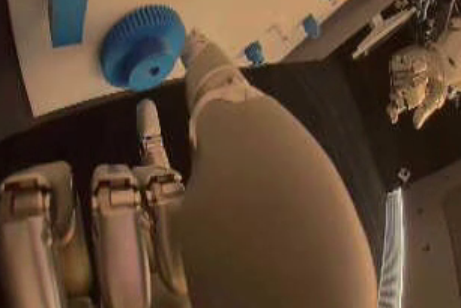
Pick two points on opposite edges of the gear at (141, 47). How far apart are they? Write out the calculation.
True size ~ 5.3 cm
Endpoints: (116, 86), (168, 7)
Apparent size = sqrt((168 - 116)**2 + (86 - 7)**2) = 95 px
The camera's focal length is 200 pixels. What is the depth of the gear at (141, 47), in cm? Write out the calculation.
Distance = focal length * true size / apparent size = 200 * 5.3 / 95 = 11.2 cm
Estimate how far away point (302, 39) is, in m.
0.319
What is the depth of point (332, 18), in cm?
29.8
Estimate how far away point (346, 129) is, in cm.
153.8
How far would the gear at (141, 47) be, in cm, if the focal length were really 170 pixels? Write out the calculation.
Distance = focal length * true size / apparent size = 170 * 5.3 / 95 = 9.5 cm
